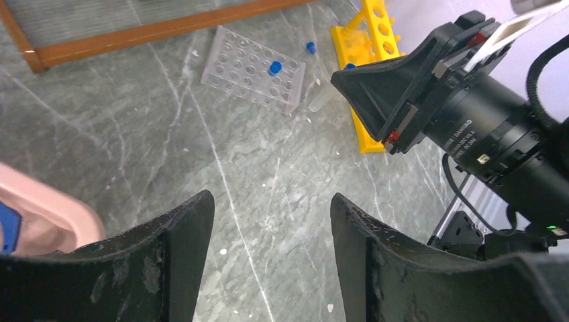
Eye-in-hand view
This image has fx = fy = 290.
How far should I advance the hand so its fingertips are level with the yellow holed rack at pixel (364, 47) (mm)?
391 mm
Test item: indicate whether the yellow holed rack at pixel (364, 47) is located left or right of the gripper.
Right
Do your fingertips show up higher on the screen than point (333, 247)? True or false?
True
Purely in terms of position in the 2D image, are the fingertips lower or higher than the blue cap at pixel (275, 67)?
Lower
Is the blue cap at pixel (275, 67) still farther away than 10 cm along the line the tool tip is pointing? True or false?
True
